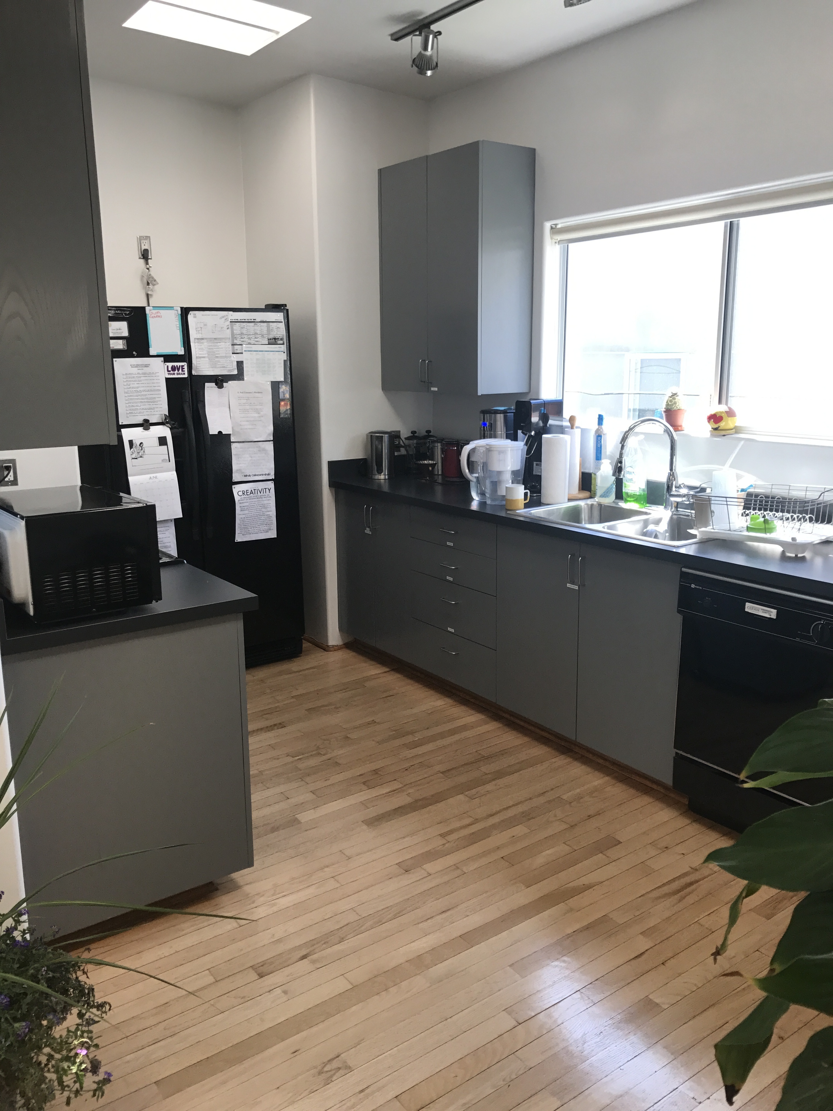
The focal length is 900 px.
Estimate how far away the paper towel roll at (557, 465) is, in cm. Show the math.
Edges: (556, 434), (554, 504)
Real size ≈ 29.3 cm
Size in pixels = √((556 − 554)² + (504 − 434)²) = 70 px
Depth = focal length × real size / size in pixels = 900 × 29.3 / 70 = 376.7 cm
